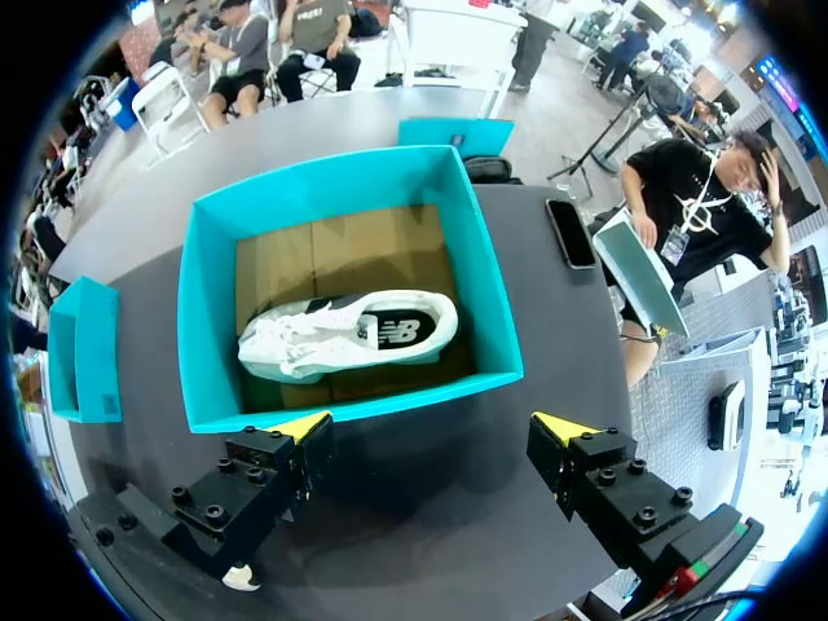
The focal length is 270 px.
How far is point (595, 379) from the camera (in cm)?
42.2
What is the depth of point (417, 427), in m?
0.365
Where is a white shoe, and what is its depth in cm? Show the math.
Position in the image: (344, 334)
Edge pixels: (343, 298), (352, 369)
Apparent span = √((352 - 343)² + (369 - 298)²) = 72 px
Actual span ≈ 7.8 cm
Depth = focal length × actual span / apparent span = 270 × 7.8 / 72 = 29.2 cm
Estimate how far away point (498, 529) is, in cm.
34.4
